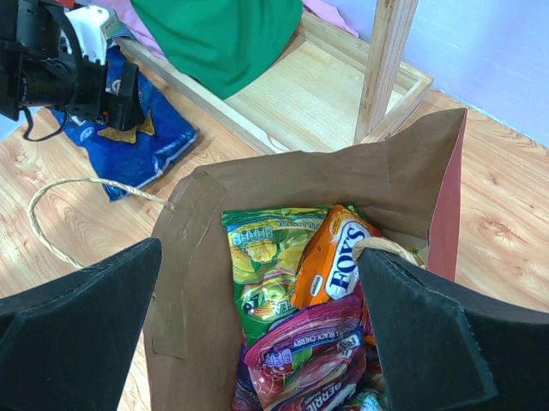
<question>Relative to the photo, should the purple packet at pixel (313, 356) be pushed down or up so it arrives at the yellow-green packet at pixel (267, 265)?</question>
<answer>Up.</answer>
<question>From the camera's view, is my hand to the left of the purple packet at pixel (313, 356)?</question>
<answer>Yep.</answer>
